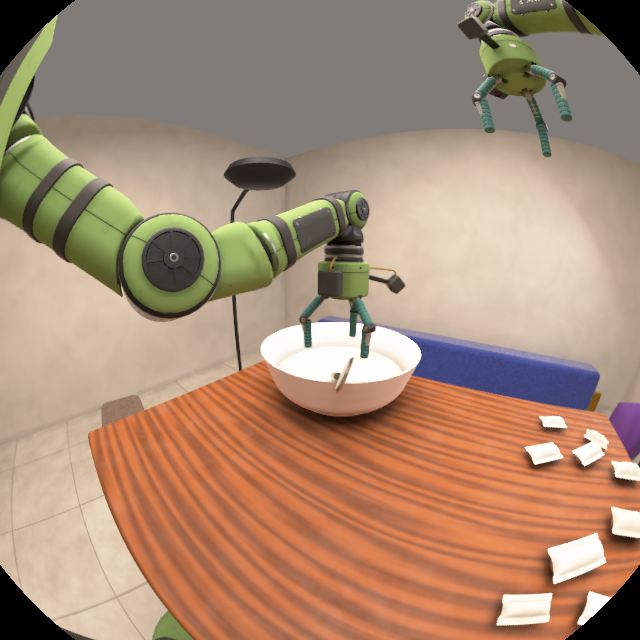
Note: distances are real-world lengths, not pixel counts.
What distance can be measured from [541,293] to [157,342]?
345.4cm

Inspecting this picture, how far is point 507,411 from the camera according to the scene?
0.524 m

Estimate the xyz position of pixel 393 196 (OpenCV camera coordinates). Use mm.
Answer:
(724, -1216, 2106)

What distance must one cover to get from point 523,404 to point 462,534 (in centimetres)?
51.8

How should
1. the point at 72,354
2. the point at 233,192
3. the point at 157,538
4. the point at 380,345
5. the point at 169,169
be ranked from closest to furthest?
the point at 157,538, the point at 380,345, the point at 72,354, the point at 169,169, the point at 233,192

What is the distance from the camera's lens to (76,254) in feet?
0.382

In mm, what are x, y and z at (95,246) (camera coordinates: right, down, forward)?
(-171, -56, 123)

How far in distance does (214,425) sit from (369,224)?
231.9cm

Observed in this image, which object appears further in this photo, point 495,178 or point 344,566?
point 495,178

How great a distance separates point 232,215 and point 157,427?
1.620 m

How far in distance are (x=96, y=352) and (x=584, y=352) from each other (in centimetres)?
425.3

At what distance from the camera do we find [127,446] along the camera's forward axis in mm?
382

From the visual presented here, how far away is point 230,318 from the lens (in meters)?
2.534

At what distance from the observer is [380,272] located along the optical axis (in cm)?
237.6

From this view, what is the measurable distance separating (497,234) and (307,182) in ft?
7.134

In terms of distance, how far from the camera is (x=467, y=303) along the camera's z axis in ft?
6.332

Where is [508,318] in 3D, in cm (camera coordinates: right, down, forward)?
(168.6, -1.3, 171.7)

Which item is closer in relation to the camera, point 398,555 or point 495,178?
point 398,555

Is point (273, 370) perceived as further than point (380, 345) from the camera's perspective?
No

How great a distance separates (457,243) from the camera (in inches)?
73.61

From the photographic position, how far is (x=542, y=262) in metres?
1.426

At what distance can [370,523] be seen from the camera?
11.24 inches

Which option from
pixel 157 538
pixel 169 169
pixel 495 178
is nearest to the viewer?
pixel 157 538
